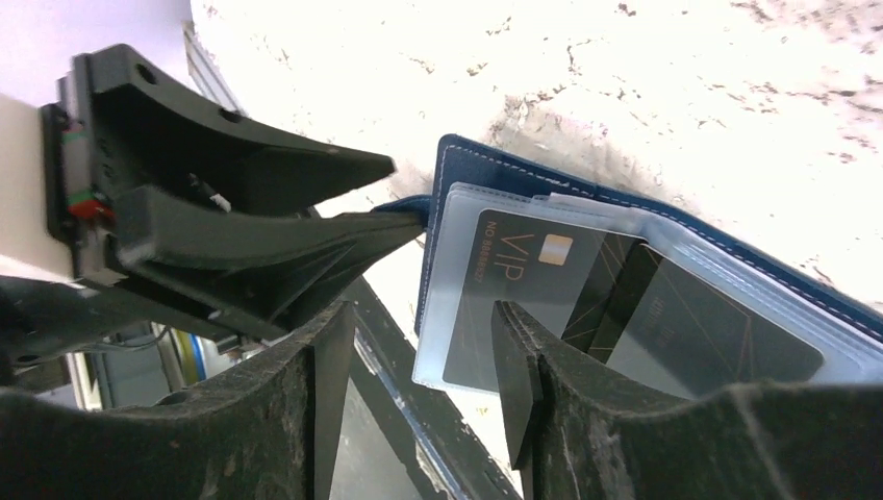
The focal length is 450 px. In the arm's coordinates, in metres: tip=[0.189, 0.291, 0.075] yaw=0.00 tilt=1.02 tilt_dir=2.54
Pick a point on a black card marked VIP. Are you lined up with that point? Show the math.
Black card marked VIP: at (521, 281)
Spot straight below the gripper: (461, 295)
Gap right in the picture ≈ 0.014 m
Gap up in the picture ≈ 0.006 m
Picture right, in the arm's axes = (cos(yaw), sin(yaw)) = (cos(0.00), sin(0.00)) = (1.000, 0.000)
Picture up, in the arm's axes = (-sin(yaw), cos(yaw)) = (0.000, 1.000)
Move = gap right · picture right + gap up · picture up = 0.014 · (1.000, 0.000) + 0.006 · (0.000, 1.000) = (0.014, 0.006) m
Target = tip + move = (0.189, 0.291) + (0.014, 0.006) = (0.203, 0.297) m
Length of the move = √(0.014² + 0.006²) = 0.015 m
Lined up (within 0.02 m)? 0.015 < 0.02, so yes
